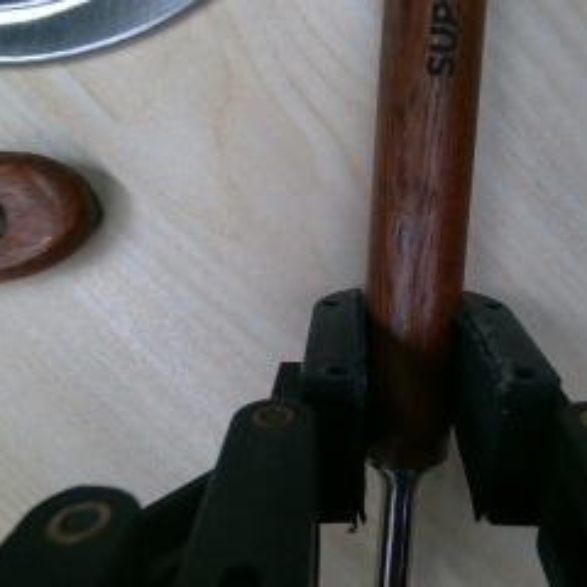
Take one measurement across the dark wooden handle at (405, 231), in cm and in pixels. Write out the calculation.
Physical size ≈ 1.4 cm
Edge pixels: (372, 229), (464, 236)
Apparent size = √((464 - 372)² + (236 - 229)²) = 92 px
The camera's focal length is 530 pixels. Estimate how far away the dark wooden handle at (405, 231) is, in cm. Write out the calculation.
Depth = focal length · physical size / apparent size = 530 · 1.4 / 92 = 8.1 cm
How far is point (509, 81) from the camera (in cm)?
10.6
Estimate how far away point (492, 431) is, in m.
0.071
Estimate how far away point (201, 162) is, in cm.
10.7
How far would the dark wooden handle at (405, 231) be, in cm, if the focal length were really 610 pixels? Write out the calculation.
Depth = focal length · physical size / apparent size = 610 · 1.4 / 92 = 9.3 cm
